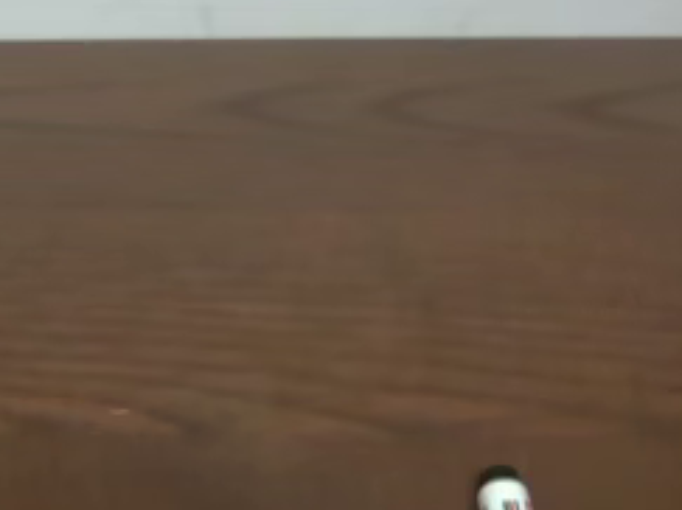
Which sits in front relative to the camera, the surface at (x=453, y=40) or the surface at (x=627, y=298)?
(A) the surface at (x=453, y=40)
(B) the surface at (x=627, y=298)
(B)
Which sits in front relative to the camera, the surface at (x=666, y=29) or the surface at (x=63, y=166)?
(A) the surface at (x=666, y=29)
(B) the surface at (x=63, y=166)
(B)
Which sits in front relative to the camera, the surface at (x=338, y=12) or the surface at (x=369, y=306)?
(A) the surface at (x=369, y=306)
(B) the surface at (x=338, y=12)
(A)
Checking: how far is the surface at (x=338, y=12) from the surface at (x=627, y=298)?
(A) 18.2 centimeters
(B) 28.0 centimeters
(C) 43.0 centimeters
(B)
Say how far the surface at (x=666, y=29) is from the surface at (x=610, y=121).
(A) 11.8 centimeters
(B) 8.2 centimeters
(A)
How far from the camera would you say the surface at (x=610, y=121) is?
(A) 24.4 centimeters
(B) 51.7 centimeters
(C) 109.8 centimeters
(B)
how far away is the surface at (x=453, y=40) from the surface at (x=369, y=306)
(A) 42.0 centimeters
(B) 62.9 centimeters
(C) 18.7 centimeters
(D) 28.0 centimeters
(D)
